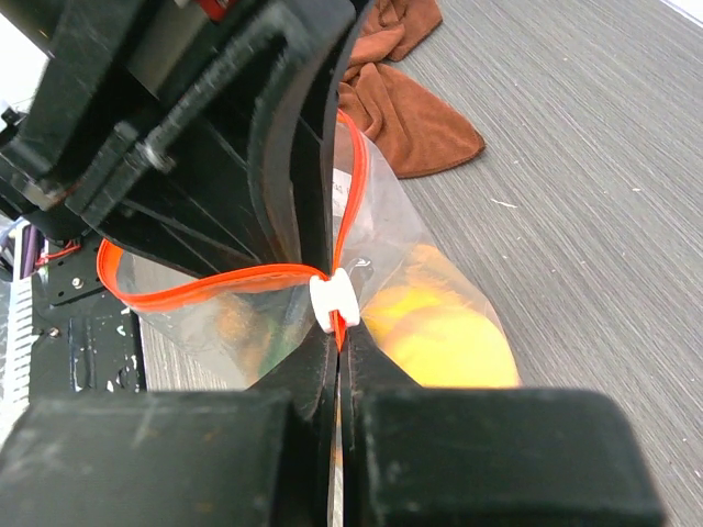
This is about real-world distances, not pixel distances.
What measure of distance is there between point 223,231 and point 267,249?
15mm

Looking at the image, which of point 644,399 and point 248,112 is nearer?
point 248,112

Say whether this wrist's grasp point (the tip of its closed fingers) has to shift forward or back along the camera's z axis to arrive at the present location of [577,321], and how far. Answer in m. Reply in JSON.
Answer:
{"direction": "forward", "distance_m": 0.205}

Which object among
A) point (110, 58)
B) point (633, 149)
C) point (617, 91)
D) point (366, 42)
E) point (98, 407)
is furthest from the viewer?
point (366, 42)

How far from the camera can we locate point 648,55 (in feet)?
1.615

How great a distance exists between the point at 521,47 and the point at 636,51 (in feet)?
0.418

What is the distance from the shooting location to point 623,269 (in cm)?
37.1

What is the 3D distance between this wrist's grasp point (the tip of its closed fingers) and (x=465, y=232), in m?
0.293

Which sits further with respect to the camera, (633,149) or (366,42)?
(366,42)

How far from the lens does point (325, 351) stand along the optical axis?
0.104 meters

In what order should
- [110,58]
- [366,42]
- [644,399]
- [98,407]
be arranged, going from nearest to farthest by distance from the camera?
[98,407], [110,58], [644,399], [366,42]

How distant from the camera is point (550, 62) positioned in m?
0.510

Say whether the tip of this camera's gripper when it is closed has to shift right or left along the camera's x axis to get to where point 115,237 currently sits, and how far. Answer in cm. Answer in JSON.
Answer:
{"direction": "left", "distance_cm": 6.9}

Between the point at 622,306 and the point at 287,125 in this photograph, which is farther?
the point at 622,306

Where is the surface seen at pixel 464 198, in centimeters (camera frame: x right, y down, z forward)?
(11.9, -7.1, 43.2)

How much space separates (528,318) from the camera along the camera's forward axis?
362mm

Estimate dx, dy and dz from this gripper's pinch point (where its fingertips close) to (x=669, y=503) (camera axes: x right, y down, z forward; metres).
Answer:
(0.219, 0.139, 0.136)

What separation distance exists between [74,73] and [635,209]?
45.0 centimetres

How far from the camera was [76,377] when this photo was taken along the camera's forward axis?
1.301 feet

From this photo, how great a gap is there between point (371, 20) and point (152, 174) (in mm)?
546

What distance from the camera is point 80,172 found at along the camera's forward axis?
0.117m

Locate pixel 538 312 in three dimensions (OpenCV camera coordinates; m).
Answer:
(0.163, 0.037, 0.363)

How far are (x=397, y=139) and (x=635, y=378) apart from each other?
1.036ft

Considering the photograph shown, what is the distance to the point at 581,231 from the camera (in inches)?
15.55

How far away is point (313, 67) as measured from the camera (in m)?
0.086

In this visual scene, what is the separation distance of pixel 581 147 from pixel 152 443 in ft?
1.650

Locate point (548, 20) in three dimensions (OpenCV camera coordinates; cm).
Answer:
(26.1, -31.9, 54.9)
